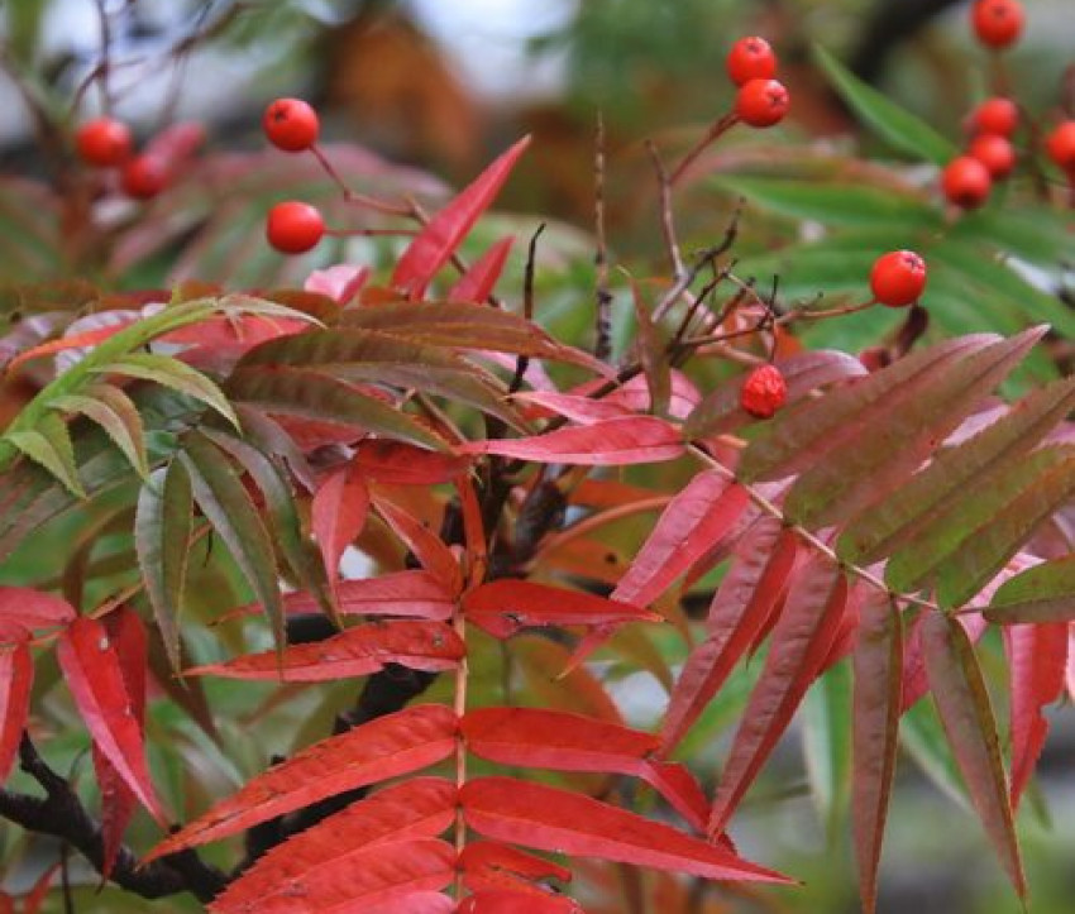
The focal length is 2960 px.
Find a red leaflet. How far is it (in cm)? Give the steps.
Pixel: (593, 831)
Edge pixels: (459, 795), (786, 879)
Apparent span = sqrt((786 - 459)^2 + (879 - 795)^2) = 338 px
Real span: about 5.6 cm
Distance from the camera = focal length * real span / apparent span = 2960 * 5.6 / 338 = 49.0 cm
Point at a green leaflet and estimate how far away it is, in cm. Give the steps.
Pixel: (388, 367)
Edge pixels: (252, 349), (505, 389)
Apparent span = sqrt((505 - 252)^2 + (389 - 349)^2) = 256 px
Real span: about 4.5 cm
Distance from the camera = focal length * real span / apparent span = 2960 * 4.5 / 256 = 52.0 cm
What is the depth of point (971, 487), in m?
0.510
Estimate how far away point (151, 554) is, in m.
0.503
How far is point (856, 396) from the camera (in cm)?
52.0
